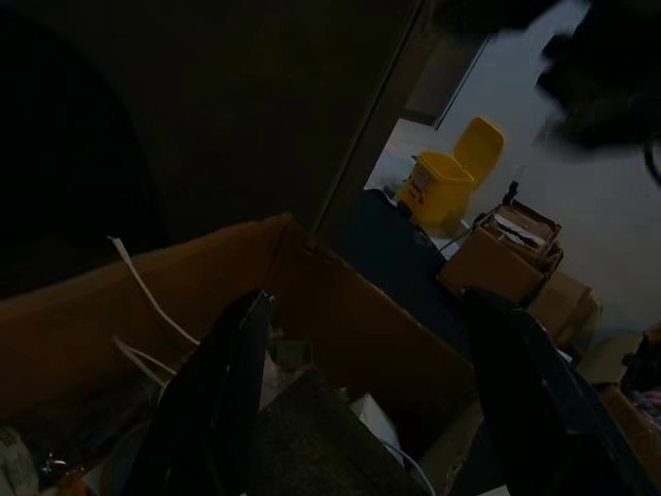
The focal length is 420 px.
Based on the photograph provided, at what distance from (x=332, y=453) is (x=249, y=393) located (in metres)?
0.25

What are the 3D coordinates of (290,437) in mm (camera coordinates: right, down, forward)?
(-32, 138, 300)

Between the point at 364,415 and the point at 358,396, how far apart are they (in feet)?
0.32

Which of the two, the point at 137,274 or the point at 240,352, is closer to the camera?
the point at 240,352

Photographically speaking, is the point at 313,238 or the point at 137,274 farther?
the point at 313,238

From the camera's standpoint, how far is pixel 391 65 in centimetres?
58.3

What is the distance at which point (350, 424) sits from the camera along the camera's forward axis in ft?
1.04

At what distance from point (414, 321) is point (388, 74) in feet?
1.14

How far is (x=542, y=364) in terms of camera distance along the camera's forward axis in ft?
0.24

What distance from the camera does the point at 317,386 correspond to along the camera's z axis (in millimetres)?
333

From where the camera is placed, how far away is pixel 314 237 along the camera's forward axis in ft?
1.82

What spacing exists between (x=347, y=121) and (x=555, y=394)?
59.5cm

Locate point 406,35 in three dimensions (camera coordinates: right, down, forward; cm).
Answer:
(9.6, -28.5, 56.2)

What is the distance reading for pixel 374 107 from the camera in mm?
620

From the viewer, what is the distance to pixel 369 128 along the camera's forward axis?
0.64 meters

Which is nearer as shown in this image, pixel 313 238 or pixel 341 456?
pixel 341 456

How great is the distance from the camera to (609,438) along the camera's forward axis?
63mm
